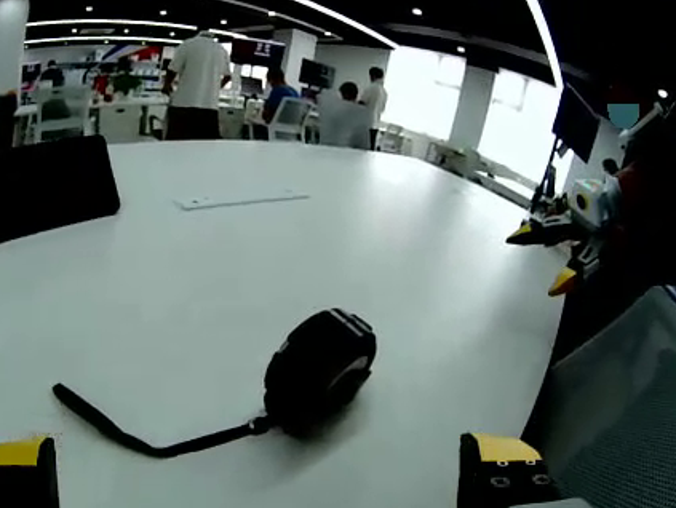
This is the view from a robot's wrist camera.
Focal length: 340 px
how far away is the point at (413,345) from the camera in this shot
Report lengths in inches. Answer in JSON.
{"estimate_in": 14.4}

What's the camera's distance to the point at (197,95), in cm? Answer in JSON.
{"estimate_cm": 248.7}

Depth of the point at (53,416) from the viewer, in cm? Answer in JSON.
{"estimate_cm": 16.0}

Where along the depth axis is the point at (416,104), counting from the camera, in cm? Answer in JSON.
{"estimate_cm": 574.6}

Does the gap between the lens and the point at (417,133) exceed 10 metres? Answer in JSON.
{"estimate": false}

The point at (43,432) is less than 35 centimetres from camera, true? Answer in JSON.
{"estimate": true}

